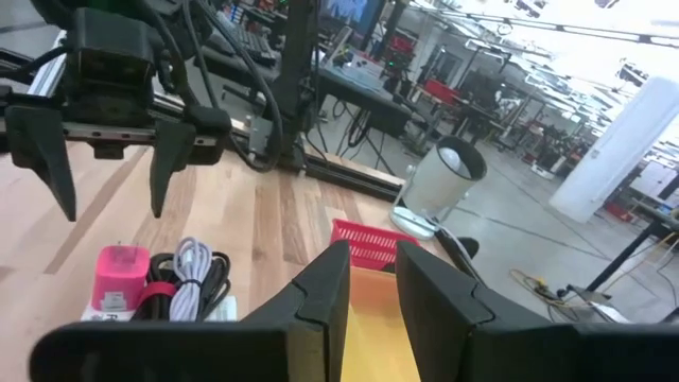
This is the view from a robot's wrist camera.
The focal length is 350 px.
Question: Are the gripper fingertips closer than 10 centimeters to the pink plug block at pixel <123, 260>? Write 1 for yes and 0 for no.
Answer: 0

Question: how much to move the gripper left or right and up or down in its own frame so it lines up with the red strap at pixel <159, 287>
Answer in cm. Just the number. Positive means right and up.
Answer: -15.5, -10.9

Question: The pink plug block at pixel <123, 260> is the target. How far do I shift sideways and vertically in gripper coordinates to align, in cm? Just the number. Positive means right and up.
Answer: -17.9, -8.5

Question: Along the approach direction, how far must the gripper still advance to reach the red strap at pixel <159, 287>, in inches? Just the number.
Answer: 5.2

